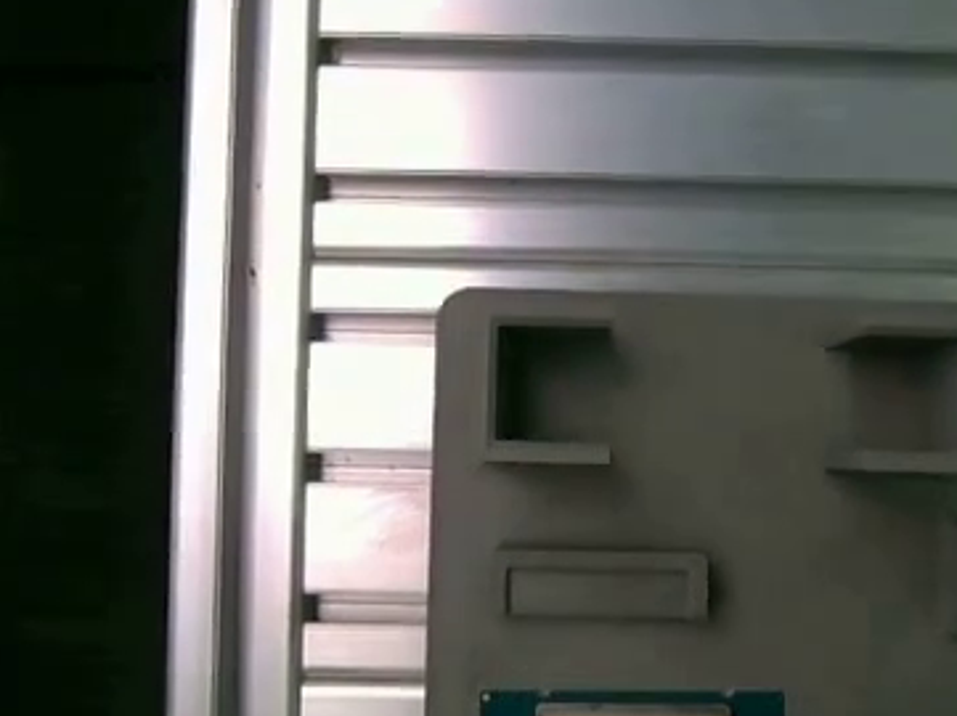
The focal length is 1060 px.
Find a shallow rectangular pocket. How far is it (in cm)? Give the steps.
Pixel: (603, 590)
Edges: (504, 583), (708, 587)
Size in the image = sqrt((708 - 504)^2 + (587 - 583)^2) = 204 px
Physical size: about 5.4 cm
Depth = focal length * physical size / size in the image = 1060 * 5.4 / 204 = 28.1 cm
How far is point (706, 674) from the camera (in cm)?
29.1
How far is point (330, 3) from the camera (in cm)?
30.4
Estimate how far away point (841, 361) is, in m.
0.29
